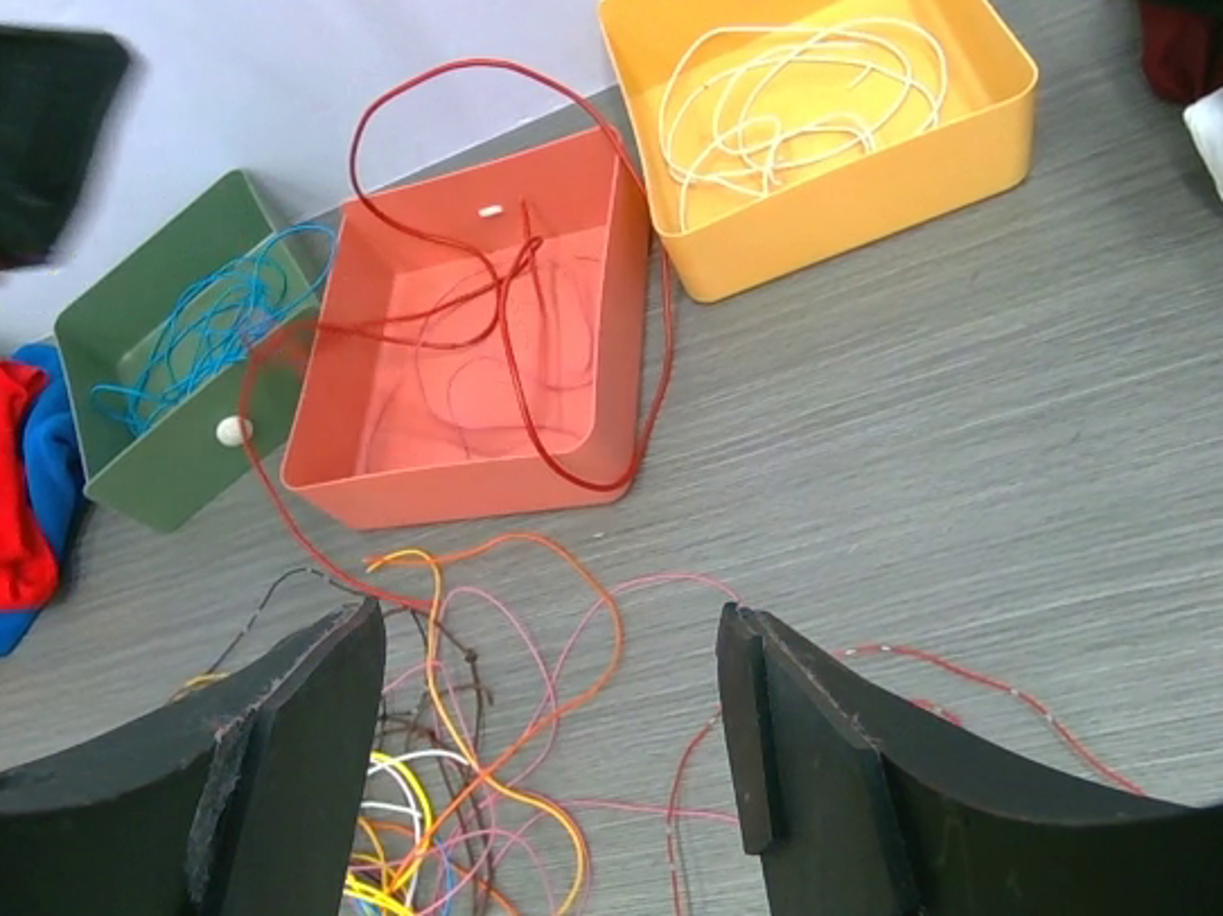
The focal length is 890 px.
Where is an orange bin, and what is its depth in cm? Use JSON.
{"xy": [736, 240], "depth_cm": 43.7}
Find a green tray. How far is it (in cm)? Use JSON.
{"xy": [161, 477], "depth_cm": 54.1}
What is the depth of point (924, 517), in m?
0.385
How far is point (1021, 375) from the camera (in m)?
0.393
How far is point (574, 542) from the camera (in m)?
0.452
